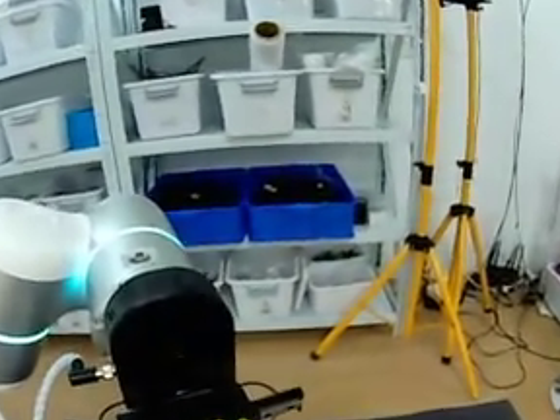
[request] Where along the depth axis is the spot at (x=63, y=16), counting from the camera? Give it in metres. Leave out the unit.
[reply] 1.437
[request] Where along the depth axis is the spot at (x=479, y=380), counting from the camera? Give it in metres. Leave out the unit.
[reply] 1.550
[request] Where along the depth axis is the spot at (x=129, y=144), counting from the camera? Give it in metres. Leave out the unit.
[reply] 1.484
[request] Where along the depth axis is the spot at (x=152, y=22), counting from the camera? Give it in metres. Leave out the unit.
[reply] 1.541
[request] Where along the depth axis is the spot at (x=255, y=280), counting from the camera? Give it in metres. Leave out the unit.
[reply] 1.691
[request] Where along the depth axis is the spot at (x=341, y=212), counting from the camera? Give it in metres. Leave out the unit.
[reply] 1.554
